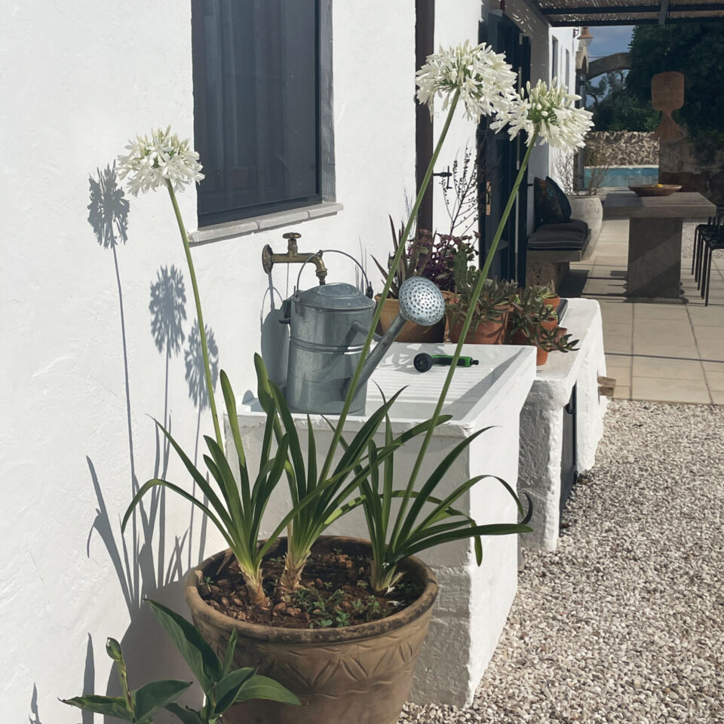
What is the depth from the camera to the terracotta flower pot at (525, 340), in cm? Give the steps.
Edge pixels: (511, 330), (547, 359)
Actual size parallel to the image plane ≈ 16.6 cm
Apparent size = √((547 − 511)² + (359 − 330)²) = 46 px
Focal length ≈ 920 px
Depth = focal length × actual size / apparent size = 920 × 16.6 / 46 = 332.0 cm
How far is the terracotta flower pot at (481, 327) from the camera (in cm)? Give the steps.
Edge pixels: (449, 327), (507, 325)
Actual size parallel to the image plane ≈ 20.1 cm
Apparent size = √((507 − 449)² + (327 − 325)²) = 58 px
Depth = focal length × actual size / apparent size = 920 × 20.1 / 58 = 318.8 cm
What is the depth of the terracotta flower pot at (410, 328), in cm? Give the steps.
Edge pixels: (380, 314), (443, 338)
Actual size parallel to the image plane ≈ 24.0 cm
Apparent size = √((443 − 380)² + (338 − 314)²) = 67 px
Depth = focal length × actual size / apparent size = 920 × 24.0 / 67 = 329.6 cm
